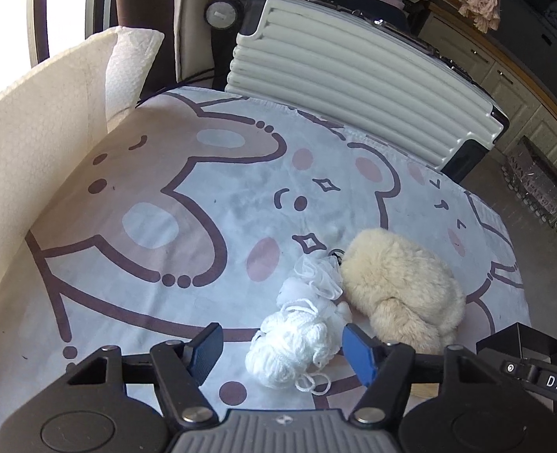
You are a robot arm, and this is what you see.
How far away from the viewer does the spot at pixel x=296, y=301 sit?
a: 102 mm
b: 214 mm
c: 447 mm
b
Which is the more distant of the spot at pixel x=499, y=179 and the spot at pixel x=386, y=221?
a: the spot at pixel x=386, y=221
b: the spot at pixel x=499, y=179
b
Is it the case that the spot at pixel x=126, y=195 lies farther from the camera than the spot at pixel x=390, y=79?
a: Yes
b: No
b
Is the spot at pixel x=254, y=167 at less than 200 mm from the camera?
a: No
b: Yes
a
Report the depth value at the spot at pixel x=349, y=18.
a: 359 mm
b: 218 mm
a
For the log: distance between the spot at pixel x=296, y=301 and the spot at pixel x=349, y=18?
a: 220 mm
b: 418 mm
b
